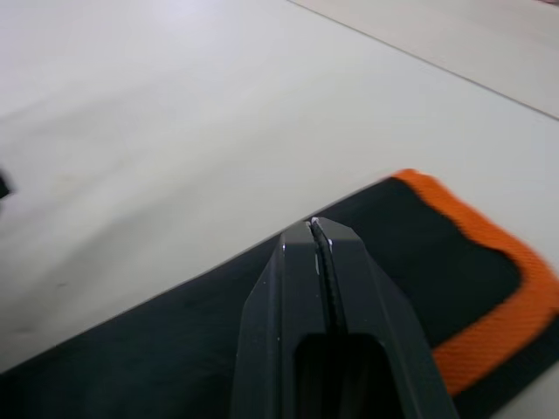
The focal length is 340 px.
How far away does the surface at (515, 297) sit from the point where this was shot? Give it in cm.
9.5
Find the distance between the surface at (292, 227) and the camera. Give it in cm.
8.9
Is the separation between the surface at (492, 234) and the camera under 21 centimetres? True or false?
True
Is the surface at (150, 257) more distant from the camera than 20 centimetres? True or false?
False
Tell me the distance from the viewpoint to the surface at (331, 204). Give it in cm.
12.4
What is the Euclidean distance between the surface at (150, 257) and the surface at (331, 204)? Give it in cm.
6.6
